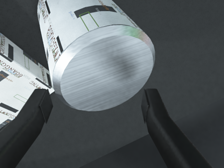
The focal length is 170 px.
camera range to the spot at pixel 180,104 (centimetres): 45.1
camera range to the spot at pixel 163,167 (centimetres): 52.4
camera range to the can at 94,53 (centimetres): 9.8
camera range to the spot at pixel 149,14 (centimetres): 22.6
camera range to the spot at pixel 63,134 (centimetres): 34.2
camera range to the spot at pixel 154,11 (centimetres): 22.5
